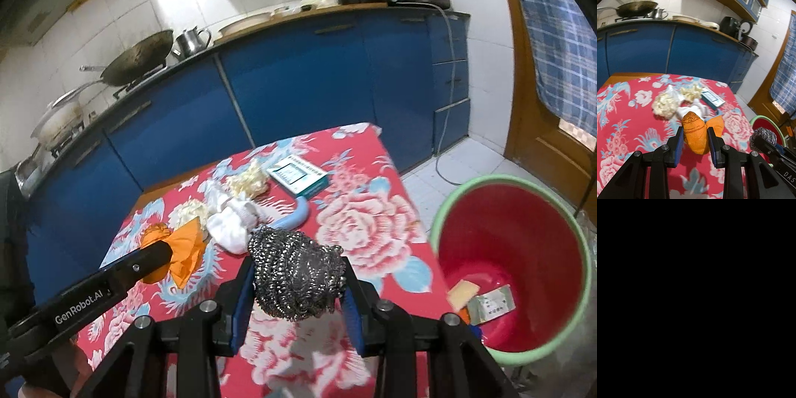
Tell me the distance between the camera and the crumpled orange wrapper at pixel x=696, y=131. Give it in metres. 0.110 m
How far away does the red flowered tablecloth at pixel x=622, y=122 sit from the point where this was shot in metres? 0.178 m
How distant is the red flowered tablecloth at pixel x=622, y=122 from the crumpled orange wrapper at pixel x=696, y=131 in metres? 0.199 m
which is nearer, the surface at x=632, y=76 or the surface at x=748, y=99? the surface at x=632, y=76
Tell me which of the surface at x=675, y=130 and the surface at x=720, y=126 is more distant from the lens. the surface at x=675, y=130
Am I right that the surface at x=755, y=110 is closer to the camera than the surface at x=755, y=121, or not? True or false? false
